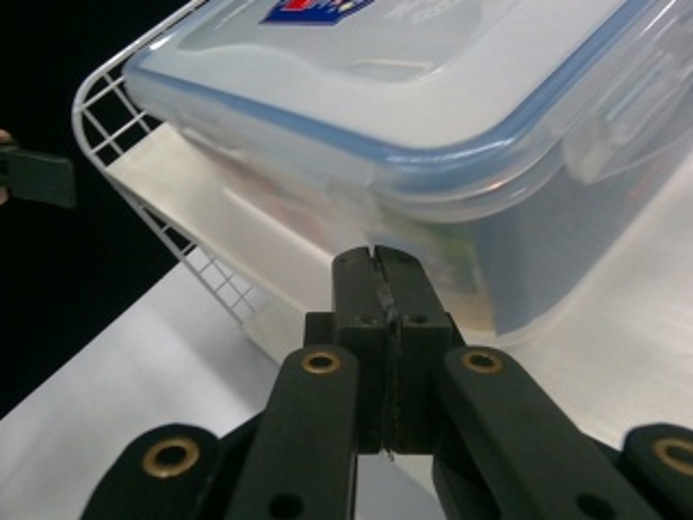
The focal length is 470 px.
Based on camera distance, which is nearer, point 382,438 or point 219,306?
point 382,438

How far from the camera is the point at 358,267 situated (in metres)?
0.113

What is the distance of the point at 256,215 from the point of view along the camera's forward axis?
0.222 meters

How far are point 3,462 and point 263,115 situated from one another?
511 millimetres

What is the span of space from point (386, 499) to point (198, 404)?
193mm

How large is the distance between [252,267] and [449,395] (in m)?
0.139

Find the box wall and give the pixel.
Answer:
(481, 248)

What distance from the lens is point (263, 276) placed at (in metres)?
0.191

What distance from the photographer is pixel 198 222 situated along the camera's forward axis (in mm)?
231

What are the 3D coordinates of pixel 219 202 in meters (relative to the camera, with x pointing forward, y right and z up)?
(0.239, -0.065, 0.029)

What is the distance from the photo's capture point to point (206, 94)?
0.154 meters

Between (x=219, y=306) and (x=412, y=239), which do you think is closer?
(x=412, y=239)

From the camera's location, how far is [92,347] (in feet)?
1.695

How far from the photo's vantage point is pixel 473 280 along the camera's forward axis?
11.0cm

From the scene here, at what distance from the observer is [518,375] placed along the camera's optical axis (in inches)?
2.73

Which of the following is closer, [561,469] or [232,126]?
[561,469]

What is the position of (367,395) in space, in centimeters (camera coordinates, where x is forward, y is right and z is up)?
(8.3, 0.4, -2.4)

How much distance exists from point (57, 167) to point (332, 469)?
23.5 cm
